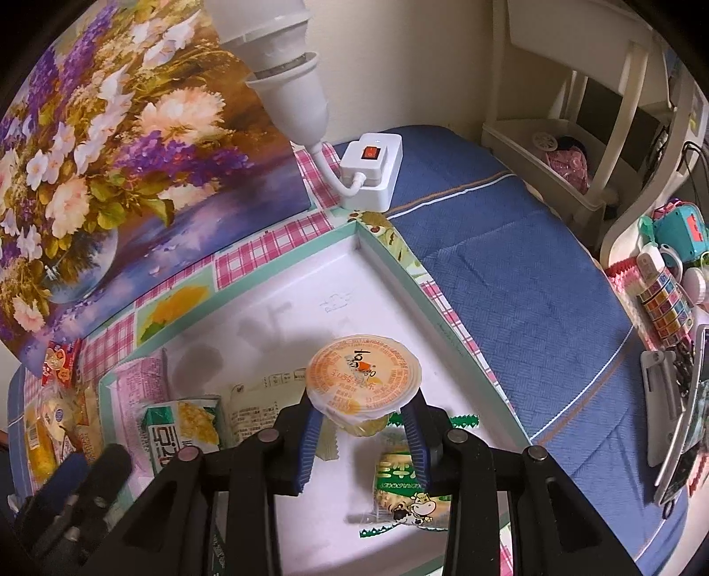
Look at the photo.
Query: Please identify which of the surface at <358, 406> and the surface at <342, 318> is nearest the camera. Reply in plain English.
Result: the surface at <358, 406>
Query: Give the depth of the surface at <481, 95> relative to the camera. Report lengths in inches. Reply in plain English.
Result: Around 11.9 in.
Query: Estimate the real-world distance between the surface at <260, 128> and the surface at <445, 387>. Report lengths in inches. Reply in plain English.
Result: Around 10.1 in, point to point.
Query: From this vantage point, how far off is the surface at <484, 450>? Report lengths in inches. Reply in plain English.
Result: I'd say 2.6 in.
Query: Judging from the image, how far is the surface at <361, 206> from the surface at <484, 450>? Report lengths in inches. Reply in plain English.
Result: It comes to 9.2 in.
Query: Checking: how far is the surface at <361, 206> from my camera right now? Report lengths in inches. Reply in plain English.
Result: Close to 9.8 in.
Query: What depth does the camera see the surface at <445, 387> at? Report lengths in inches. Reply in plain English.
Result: It's about 6.6 in away.
